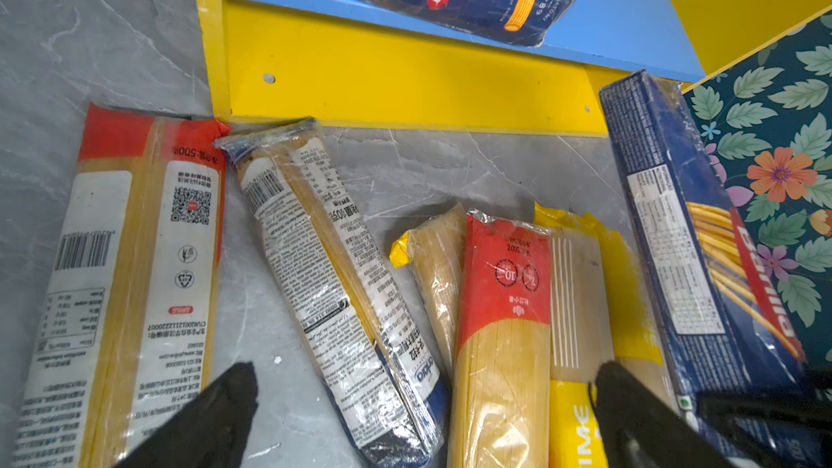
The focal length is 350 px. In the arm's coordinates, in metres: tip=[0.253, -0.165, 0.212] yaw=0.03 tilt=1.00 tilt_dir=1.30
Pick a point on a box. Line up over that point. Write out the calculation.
Box: at (705, 257)
Where the gripper would land: (307, 377)
Offset right in the picture ≈ 0.193 m
Offset up in the picture ≈ 0.058 m
Picture right, in the arm's axes = (cos(yaw), sin(yaw)) = (cos(0.03), sin(0.03)) = (1.000, 0.030)
Picture up, in the arm's axes = (-sin(yaw), cos(yaw)) = (-0.030, 1.000)
Move = offset right × picture right + offset up × picture up = 0.193 × (1.000, 0.030) + 0.058 × (-0.030, 1.000) = (0.191, 0.064) m
Target = tip + move = (0.253, -0.165) + (0.191, 0.064) = (0.444, -0.101) m
Distance to move = √(0.191² + 0.064²) = 0.201 m
Lined up already (within 0.02 m)? 0.201 ≥ 0.02, so no
